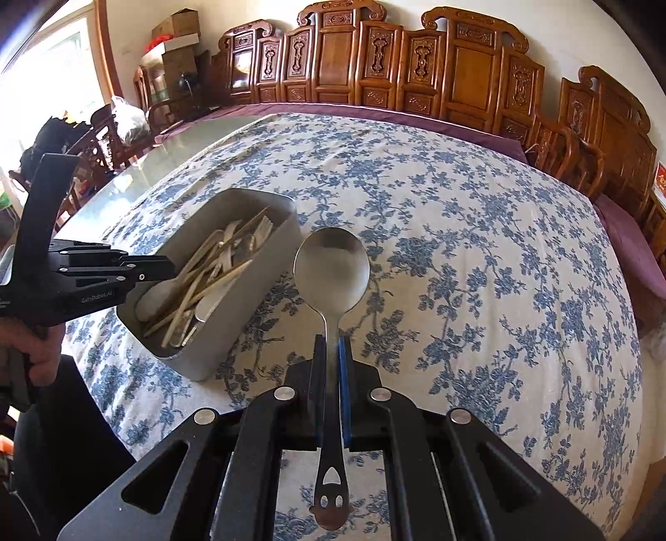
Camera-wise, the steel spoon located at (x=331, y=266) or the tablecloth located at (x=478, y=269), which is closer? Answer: The steel spoon.
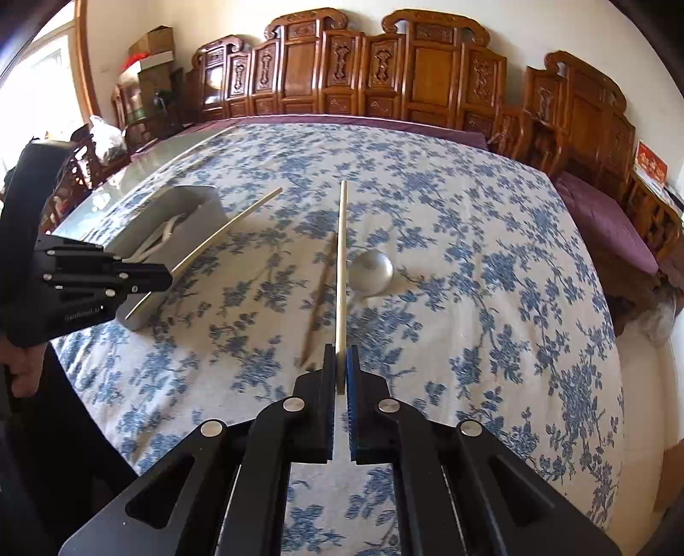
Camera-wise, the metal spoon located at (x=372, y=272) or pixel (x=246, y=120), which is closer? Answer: The metal spoon located at (x=372, y=272).
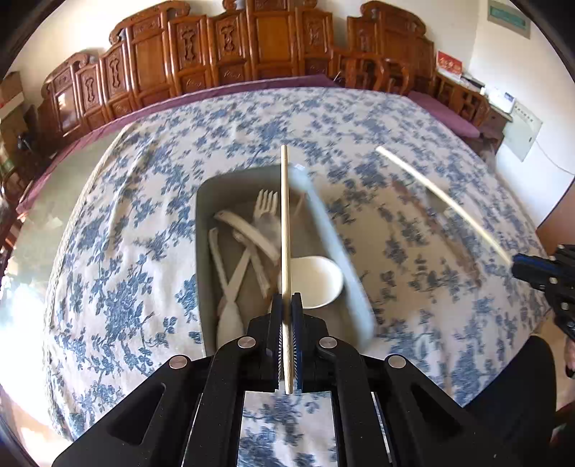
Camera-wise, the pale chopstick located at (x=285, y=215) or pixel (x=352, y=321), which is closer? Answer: The pale chopstick located at (x=285, y=215).
